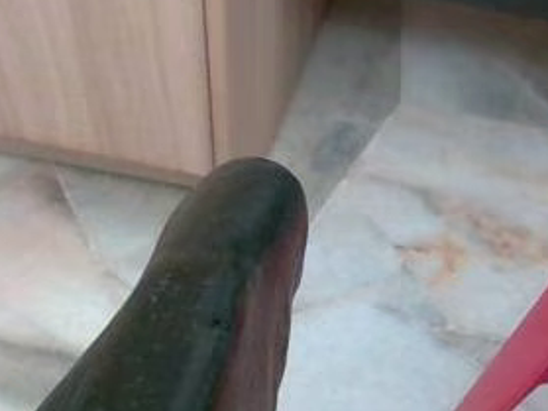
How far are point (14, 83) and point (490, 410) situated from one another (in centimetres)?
48.5

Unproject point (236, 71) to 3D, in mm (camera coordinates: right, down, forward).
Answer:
(-29, -111, 676)

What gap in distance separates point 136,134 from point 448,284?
1.093 feet

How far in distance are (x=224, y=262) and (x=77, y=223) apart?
2.556 ft

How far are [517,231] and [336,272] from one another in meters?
0.206

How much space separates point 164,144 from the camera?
73.6cm

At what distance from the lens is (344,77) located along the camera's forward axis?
3.239ft

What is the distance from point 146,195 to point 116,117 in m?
0.148

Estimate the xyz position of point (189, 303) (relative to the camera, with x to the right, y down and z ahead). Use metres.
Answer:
(-0.007, 0.008, 0.070)

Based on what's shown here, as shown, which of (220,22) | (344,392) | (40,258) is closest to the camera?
(220,22)

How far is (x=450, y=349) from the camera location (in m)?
0.742

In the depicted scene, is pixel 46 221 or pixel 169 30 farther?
pixel 46 221

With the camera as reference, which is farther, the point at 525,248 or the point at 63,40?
the point at 525,248

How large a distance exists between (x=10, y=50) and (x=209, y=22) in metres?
0.188

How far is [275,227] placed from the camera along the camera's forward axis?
9.1cm

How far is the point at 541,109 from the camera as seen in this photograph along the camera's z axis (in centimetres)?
96.0

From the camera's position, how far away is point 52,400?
6.6 cm

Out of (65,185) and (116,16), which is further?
(65,185)

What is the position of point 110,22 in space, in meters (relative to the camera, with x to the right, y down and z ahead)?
(-0.124, -0.142, 0.644)

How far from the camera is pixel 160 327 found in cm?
6.8

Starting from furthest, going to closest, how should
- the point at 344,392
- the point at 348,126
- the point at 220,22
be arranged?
the point at 348,126 > the point at 344,392 > the point at 220,22

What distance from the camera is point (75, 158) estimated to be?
805mm

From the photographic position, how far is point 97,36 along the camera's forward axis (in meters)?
0.659
